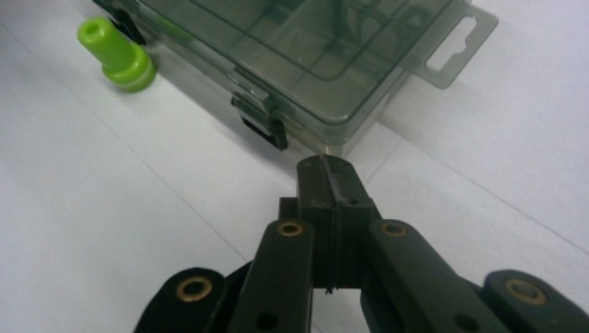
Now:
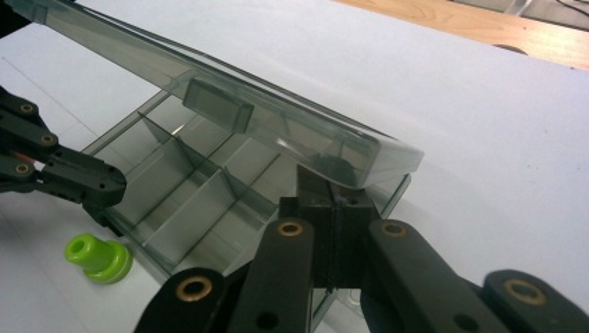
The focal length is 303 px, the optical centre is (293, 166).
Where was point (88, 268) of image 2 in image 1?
[106, 65]
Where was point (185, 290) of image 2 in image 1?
on the gripper
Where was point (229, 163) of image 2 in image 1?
out of view
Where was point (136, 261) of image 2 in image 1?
[160, 74]
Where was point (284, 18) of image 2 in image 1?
out of view
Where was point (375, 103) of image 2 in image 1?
out of view
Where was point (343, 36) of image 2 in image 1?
out of view
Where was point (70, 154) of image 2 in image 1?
moved
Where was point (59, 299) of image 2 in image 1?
[80, 109]
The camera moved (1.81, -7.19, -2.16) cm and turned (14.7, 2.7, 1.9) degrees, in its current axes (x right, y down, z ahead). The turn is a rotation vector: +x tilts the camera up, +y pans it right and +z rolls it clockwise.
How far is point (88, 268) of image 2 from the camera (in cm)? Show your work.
Match in image 1: (106, 65)
Lens distortion: small
With the camera's turn undone = (106, 65) rotated by (-14.7, -2.7, -1.9) degrees = (93, 151)
Shift in y = 151 − 268 = -117 px
Pixels from centre = 151 − 166 = -15 px
Depth = (focal length × move down − pixels from centre × move ahead) ÷ shift = (303 × (-7.19) − (-15) × (-2.16)) ÷ (-117) = (-2178.57 − 32.4) ÷ (-117) = -2210.97 ÷ (-117) = 18.9 cm
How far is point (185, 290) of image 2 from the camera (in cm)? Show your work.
Match in image 1: it moves with the camera, so can't triangulate
Depth by eye ≈ 5.6 cm
